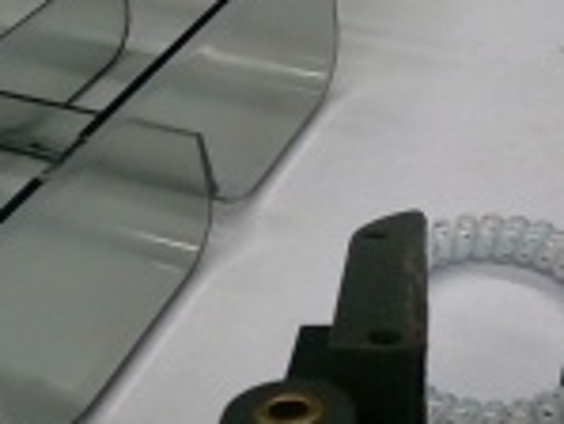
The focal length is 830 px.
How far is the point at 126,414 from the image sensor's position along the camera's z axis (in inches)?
5.69

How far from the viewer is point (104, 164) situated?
135mm

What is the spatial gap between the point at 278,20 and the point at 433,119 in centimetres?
4.4

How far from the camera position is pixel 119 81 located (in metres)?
0.222

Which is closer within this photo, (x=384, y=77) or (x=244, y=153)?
(x=244, y=153)

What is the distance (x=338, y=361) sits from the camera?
0.073m

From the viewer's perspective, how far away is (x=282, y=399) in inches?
2.81

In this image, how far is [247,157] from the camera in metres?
0.175

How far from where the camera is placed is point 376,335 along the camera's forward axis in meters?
0.074

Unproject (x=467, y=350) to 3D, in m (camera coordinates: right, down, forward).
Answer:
(0.033, 0.024, 0.142)

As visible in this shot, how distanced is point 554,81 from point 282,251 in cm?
8.3

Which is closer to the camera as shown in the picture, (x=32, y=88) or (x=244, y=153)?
(x=244, y=153)

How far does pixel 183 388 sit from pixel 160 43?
0.114m

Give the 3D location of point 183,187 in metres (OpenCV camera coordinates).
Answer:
(-0.017, -0.004, 0.157)

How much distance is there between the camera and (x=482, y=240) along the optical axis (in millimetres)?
155

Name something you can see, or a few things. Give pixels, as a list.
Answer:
- small white coiled ring (493, 342)

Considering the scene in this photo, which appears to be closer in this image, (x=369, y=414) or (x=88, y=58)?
(x=369, y=414)
